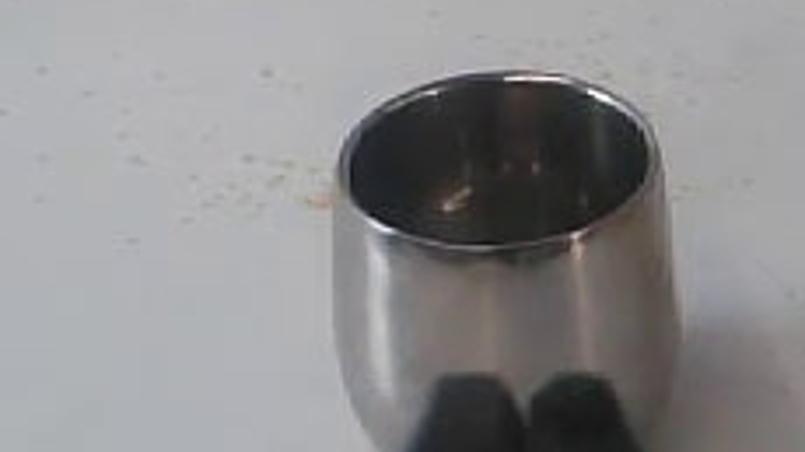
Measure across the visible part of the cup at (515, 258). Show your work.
True size ~ 6.8 cm
Edge pixels: (333, 278), (671, 242)
Size in the image = sqrt((671 - 333)**2 + (278 - 242)**2) = 340 px
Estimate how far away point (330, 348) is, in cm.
41.9
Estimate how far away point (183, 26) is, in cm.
57.5
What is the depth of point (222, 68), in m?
0.548
